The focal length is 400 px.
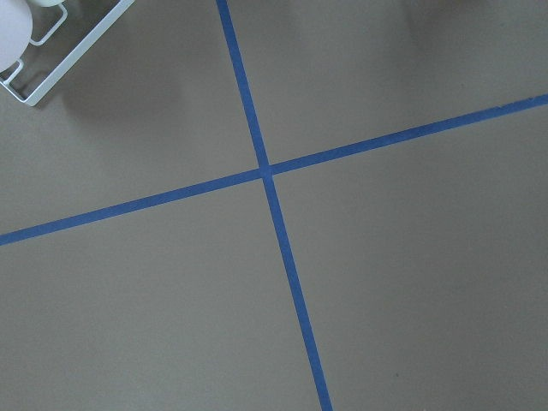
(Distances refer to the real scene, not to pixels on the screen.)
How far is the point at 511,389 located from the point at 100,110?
1.538 feet

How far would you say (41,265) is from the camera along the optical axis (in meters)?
0.38

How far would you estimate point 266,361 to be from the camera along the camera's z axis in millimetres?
373

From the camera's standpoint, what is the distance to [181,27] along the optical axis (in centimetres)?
38.1

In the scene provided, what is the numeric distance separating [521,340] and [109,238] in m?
0.40

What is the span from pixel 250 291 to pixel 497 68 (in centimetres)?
31.5

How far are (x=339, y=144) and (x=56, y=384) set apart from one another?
0.35 meters

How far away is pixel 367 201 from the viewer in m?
0.38

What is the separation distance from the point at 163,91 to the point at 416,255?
28.6cm

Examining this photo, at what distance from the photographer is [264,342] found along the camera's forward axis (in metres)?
0.37

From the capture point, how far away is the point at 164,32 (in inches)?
14.99

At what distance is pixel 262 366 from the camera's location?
1.225 feet

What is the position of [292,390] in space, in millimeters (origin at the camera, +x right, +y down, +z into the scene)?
(17, 171, 372)

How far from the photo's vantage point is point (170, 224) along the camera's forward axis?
377 millimetres

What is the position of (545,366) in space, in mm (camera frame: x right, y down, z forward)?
(254, 148, 371)

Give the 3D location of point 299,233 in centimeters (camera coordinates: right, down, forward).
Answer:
(2.3, 2.4, 37.6)

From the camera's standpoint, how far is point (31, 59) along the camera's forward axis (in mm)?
378

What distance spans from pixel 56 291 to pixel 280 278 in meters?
0.21
